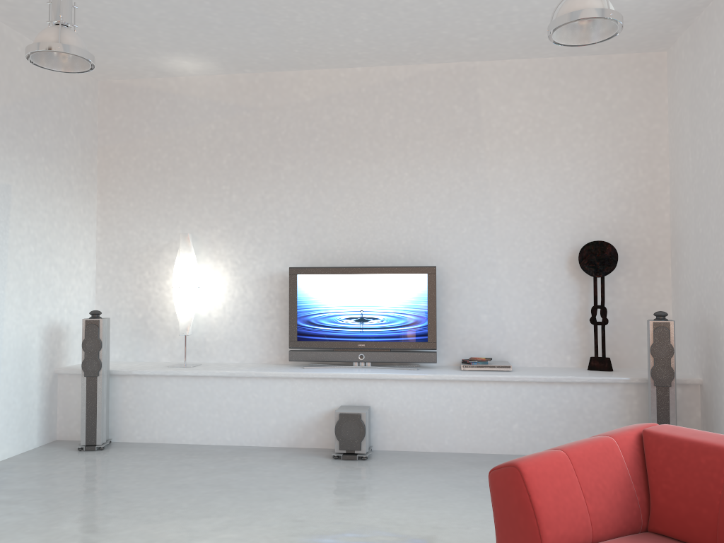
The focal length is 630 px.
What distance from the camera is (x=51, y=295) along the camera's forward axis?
5.64 meters

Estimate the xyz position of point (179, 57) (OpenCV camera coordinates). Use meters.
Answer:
(-1.69, -1.97, 5.78)

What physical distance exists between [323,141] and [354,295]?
1.55 meters

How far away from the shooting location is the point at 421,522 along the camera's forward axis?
143 inches

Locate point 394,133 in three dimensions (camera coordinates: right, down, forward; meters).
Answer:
(0.31, -1.32, 5.97)

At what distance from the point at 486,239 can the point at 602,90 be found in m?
1.70

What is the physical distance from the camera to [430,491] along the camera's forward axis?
13.8 ft

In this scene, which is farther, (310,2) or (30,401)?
(30,401)

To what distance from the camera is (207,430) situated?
550cm

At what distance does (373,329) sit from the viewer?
5693 millimetres

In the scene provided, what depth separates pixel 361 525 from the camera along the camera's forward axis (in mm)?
3574

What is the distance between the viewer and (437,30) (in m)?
5.20

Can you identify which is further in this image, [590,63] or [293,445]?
[590,63]

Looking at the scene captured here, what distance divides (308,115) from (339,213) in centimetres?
100

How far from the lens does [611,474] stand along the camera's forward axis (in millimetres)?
2539

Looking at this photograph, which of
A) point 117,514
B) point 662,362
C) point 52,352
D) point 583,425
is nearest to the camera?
point 117,514

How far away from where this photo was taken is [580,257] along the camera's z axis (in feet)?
18.2

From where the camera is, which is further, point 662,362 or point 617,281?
point 617,281

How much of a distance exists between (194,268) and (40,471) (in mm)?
2098

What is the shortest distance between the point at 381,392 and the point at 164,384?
1.94 meters

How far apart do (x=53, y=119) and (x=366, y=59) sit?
290 cm

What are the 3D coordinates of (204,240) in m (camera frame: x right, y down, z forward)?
(-1.55, -0.30, 6.20)

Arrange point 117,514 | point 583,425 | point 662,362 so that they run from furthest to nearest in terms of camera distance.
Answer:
point 583,425 > point 662,362 > point 117,514
